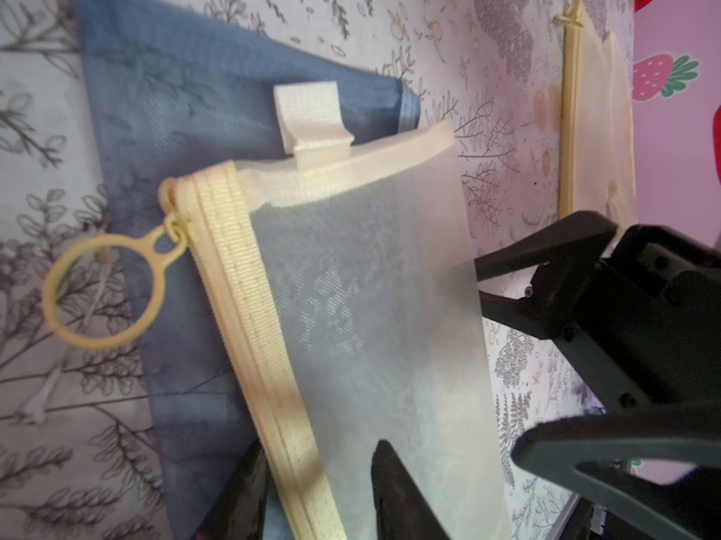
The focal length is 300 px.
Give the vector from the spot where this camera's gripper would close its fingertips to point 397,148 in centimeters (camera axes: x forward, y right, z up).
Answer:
(3.3, 2.5, 9.9)

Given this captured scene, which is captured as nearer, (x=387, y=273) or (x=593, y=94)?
(x=387, y=273)

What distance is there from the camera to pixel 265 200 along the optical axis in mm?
85

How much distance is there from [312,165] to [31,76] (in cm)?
6.7

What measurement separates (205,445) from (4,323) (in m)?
0.054

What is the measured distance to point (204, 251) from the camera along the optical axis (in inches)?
2.72

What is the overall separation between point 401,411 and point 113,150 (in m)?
0.130

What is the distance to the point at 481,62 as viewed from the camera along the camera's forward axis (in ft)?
0.642

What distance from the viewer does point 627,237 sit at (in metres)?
0.155

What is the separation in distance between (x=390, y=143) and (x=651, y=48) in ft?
2.297

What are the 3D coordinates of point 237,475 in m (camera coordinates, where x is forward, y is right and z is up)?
(0.073, -0.032, -0.049)

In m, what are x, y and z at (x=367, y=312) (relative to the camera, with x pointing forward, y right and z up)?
(0.116, 0.002, -0.015)

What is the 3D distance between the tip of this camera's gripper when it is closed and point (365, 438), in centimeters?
2.6

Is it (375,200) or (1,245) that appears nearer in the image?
(1,245)

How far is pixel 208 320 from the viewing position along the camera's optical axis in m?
0.082

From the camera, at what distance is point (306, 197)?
0.314 feet

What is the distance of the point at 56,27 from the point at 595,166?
1.330 feet

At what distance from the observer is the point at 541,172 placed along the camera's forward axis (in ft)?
0.876

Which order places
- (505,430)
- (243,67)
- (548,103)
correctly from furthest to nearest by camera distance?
(548,103) → (505,430) → (243,67)

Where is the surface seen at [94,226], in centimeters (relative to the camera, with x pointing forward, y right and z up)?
(6.5, -6.3, 1.0)

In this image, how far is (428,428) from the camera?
0.143 metres

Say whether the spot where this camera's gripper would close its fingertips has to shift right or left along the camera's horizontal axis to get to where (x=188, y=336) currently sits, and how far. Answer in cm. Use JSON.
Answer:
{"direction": "left", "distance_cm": 3.6}

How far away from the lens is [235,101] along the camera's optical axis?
3.43 inches

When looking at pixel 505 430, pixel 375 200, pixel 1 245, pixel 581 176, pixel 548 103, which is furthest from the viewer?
pixel 581 176

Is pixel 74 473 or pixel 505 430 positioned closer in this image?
pixel 74 473

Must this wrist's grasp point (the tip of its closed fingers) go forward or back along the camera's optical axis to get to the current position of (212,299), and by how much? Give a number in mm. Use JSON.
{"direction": "back", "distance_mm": 22}
